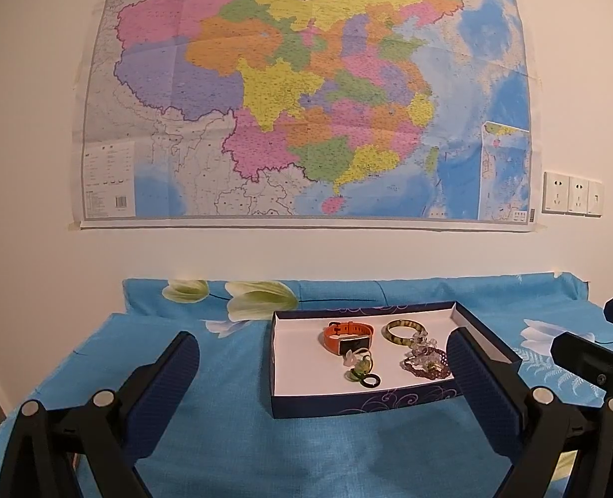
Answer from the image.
Q1. please estimate depth for pixel <73, 330>
(in centimetres) Format: JSON
A1. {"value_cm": 55}

Q2. Which sits closer to the camera, pixel <534, 195> or the blue floral cloth @ <300, 463>, in this frame? Format: JSON
A2. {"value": "blue floral cloth @ <300, 463>"}

Q3. Work out how far pixel <410, 80> is from the camera's viewpoint. (in centimetres) Format: JSON
A3. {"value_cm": 44}

Q4. What's the z-distance of pixel <335, 222> from the camera? (in centimetres) Format: JSON
A4. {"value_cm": 51}

